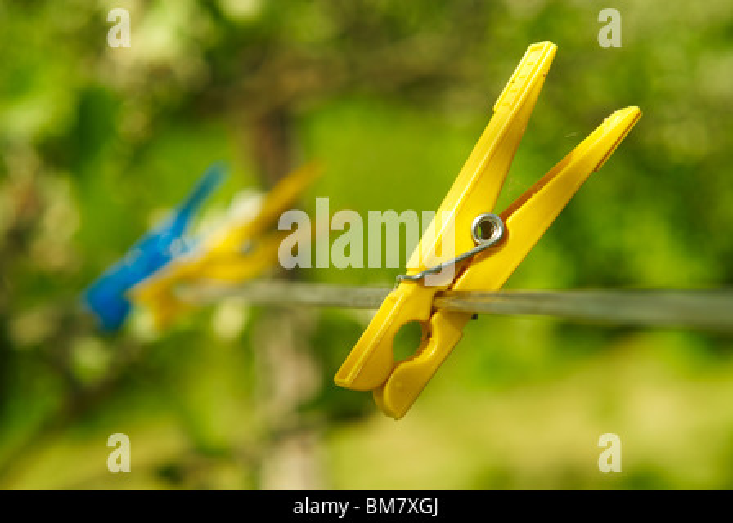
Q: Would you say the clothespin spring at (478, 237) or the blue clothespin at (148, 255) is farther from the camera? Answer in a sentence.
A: The farther one is the blue clothespin.
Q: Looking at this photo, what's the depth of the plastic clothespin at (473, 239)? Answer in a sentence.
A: The plastic clothespin at (473, 239) sits about 22.2 cm away.
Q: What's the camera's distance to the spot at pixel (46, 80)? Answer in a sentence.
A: That's 50.9 cm.
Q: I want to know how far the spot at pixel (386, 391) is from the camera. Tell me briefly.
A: Roughly 22.3 cm.
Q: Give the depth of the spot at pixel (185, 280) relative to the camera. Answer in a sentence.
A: It's about 35.9 cm away.
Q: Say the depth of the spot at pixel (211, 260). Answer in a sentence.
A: It's roughly 35.4 cm from the lens.
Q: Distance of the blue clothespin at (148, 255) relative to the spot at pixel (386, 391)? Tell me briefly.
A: Just about 18.3 cm.
